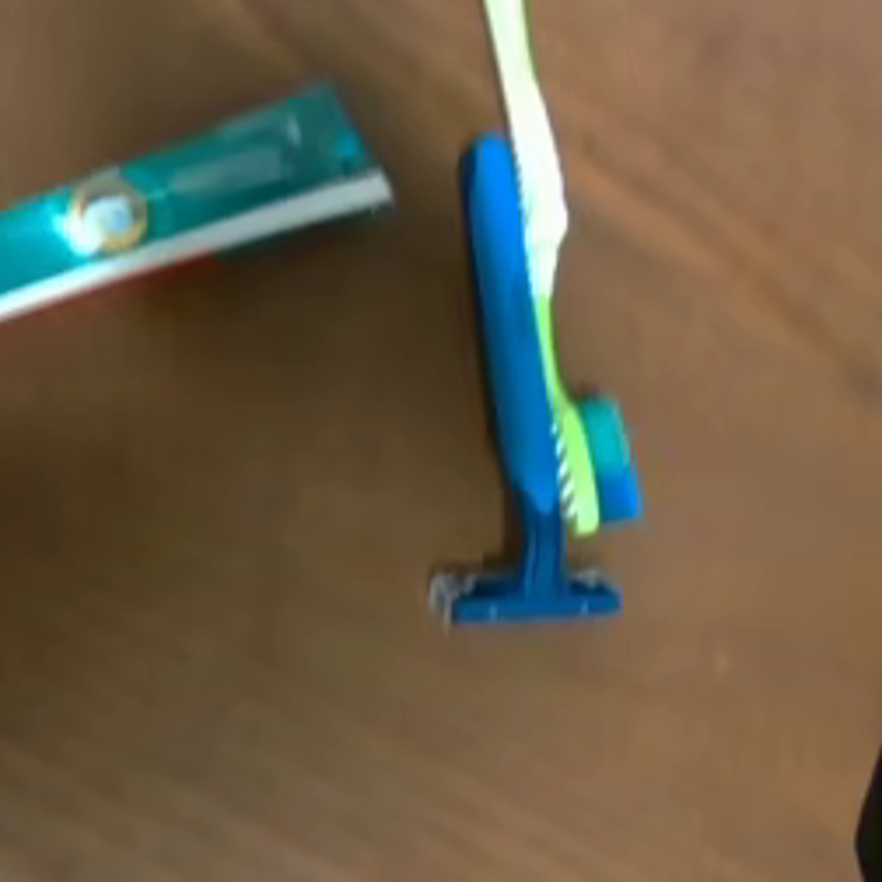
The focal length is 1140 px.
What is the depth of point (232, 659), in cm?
23.5
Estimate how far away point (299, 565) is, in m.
0.244
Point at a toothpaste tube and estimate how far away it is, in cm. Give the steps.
Location: (274, 176)
Edge pixels: (28, 200), (61, 300)
Span in pixels = √((61 − 28)² + (300 − 200)²) = 105 px
True span ≈ 2.1 cm
Depth = focal length × true span ÷ span in pixels = 1140 × 2.1 ÷ 105 = 22.8 cm
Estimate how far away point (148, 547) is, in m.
0.235
